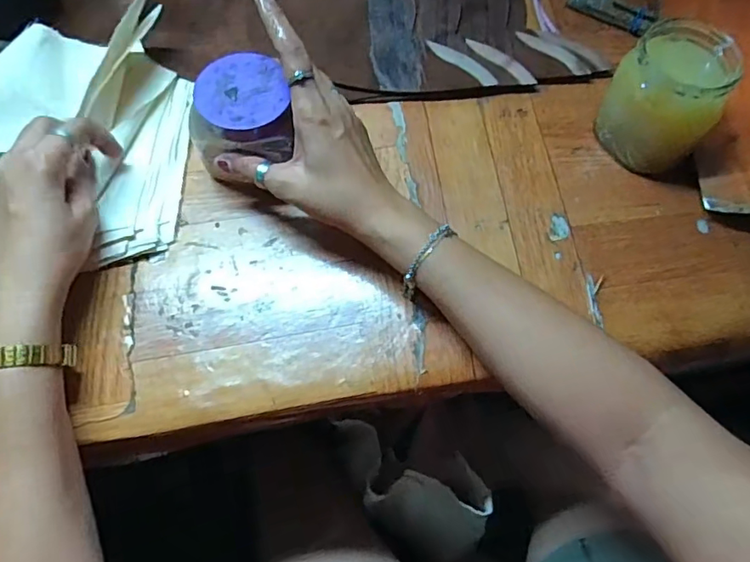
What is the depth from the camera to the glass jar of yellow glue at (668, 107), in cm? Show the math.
Edges: (703, 24), (629, 171)
Actual size parallel to the image plane ≈ 13.1 cm
Apparent size = √((703 - 629)² + (171 - 24)²) = 165 px
Focal length ≈ 530 px
Distance = focal length · actual size / apparent size = 530 · 13.1 / 165 = 42.1 cm
